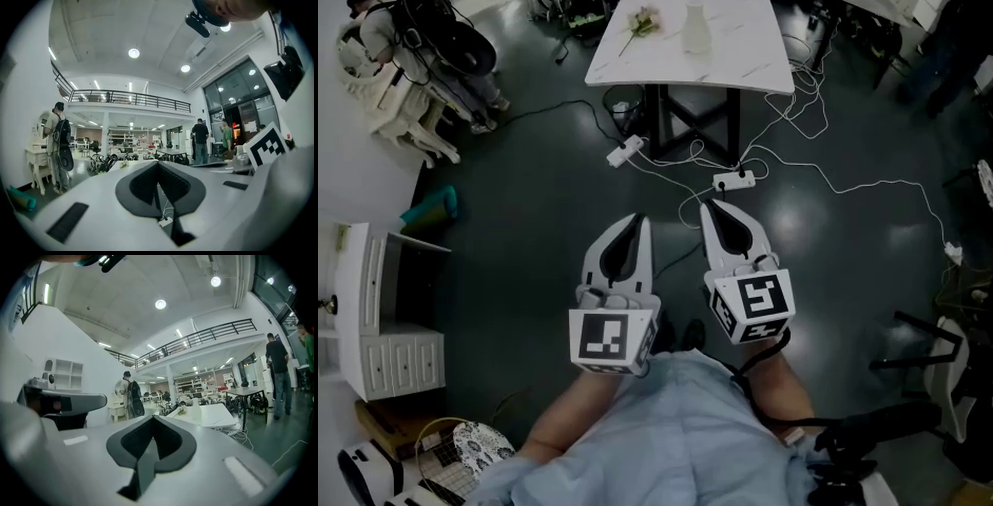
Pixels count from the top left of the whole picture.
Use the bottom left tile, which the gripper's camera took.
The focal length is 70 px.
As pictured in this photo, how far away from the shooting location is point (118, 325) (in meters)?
4.122

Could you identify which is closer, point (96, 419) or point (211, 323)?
point (96, 419)

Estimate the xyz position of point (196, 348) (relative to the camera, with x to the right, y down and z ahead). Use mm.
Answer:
(1808, -1303, 2841)

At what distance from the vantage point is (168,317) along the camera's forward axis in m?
3.638

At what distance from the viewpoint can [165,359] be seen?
3700mm

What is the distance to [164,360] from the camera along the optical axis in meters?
3.757

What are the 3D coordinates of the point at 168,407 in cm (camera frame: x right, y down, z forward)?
(51.3, 113.6, 275.7)

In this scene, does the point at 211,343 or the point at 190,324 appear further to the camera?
the point at 190,324

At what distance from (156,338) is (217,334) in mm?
4553

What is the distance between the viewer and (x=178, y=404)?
9.325 feet

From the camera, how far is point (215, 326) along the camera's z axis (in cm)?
248.4

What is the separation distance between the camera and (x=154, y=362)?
161.85 inches

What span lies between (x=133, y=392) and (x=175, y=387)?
8.024ft

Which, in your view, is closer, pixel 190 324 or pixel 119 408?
pixel 119 408

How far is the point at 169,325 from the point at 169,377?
3117 mm

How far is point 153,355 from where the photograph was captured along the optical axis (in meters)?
4.781

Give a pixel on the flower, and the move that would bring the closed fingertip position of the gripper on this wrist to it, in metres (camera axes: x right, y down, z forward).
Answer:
(183, 411), offset (0.326, 0.319, 0.672)

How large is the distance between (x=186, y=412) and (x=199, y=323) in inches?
177.50
